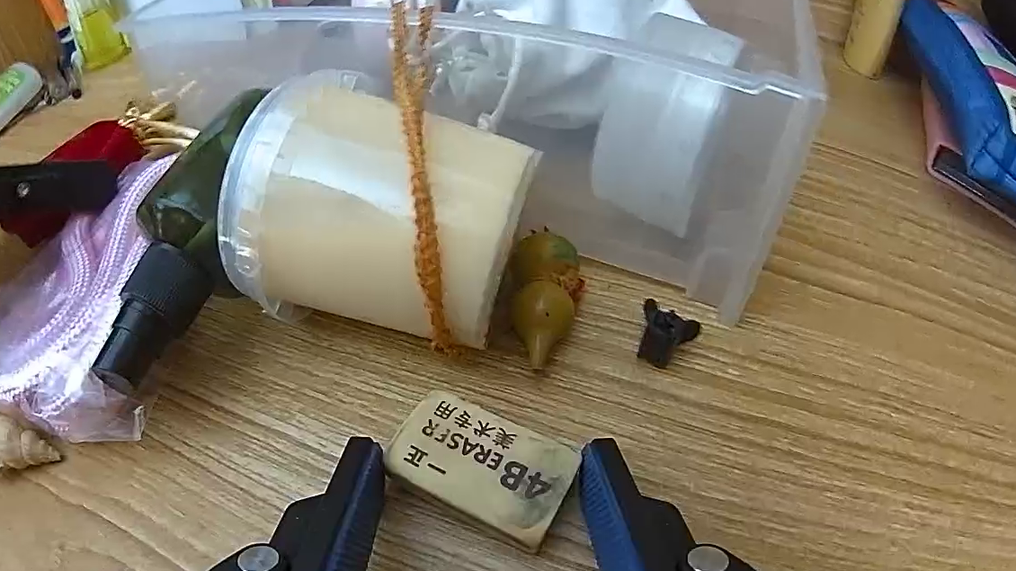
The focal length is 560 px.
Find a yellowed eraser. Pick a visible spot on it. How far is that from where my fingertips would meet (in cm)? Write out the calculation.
Where the fingertips would meet: at (482, 469), depth ≈ 12.9 cm
Yellowed eraser: at (458, 452), depth ≈ 11.8 cm
Forward = object depth - fingertip depth = 11.8 - 12.9 = -1.1 cm
Right of the fingertips ≈ -0.5 cm
Down from the fingertips ≈ -0.7 cm
Straight-line distance = √(forward² + right² + down²) = √((-1.1)² + (-0.5)² + (-0.7)²) = 1.4 cm
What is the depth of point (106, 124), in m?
0.183
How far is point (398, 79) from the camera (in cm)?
12.0
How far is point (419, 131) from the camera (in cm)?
11.5
